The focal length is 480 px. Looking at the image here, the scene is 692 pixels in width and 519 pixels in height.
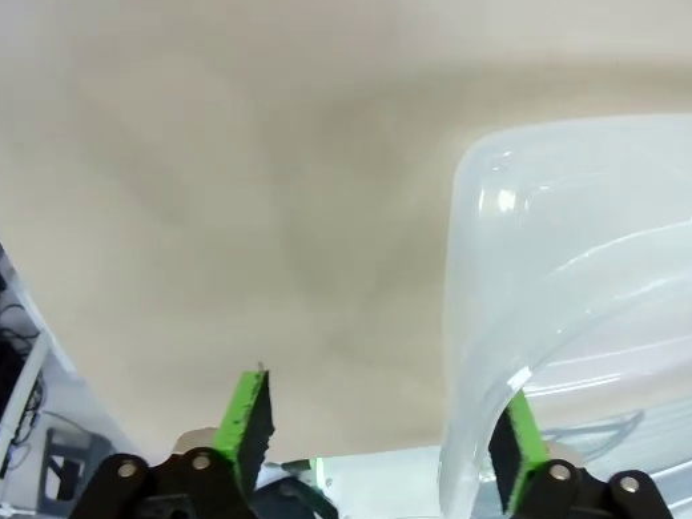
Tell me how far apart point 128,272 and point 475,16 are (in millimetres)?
166

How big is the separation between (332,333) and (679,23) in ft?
0.642

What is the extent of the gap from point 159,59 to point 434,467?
0.373m

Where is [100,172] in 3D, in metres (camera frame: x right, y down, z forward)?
(-0.091, -0.033, 0.162)

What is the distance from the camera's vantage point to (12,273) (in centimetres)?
127.1

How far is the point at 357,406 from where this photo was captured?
255 mm

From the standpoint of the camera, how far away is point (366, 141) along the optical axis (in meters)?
0.161

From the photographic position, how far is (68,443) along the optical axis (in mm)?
1839

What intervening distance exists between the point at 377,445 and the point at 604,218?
0.189 m

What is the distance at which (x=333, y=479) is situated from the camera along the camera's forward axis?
1.328 ft

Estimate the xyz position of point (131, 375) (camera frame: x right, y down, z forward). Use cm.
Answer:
(-11.5, 6.1, 23.6)

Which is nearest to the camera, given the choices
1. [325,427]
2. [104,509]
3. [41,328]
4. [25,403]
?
[104,509]

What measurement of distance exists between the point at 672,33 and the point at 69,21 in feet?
0.683

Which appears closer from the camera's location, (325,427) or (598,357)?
(598,357)

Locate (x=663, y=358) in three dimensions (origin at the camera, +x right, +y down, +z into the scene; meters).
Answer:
(0.193, 0.059, 0.245)

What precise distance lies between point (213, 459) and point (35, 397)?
1745 millimetres

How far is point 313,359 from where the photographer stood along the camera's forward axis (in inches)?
9.03

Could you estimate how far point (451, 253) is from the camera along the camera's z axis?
0.631ft

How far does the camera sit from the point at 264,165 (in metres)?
0.166

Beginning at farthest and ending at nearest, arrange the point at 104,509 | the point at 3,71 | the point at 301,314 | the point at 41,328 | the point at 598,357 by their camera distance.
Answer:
1. the point at 41,328
2. the point at 598,357
3. the point at 301,314
4. the point at 3,71
5. the point at 104,509

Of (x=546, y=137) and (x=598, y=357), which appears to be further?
(x=598, y=357)

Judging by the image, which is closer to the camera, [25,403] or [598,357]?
[598,357]

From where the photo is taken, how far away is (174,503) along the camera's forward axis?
3.58 inches
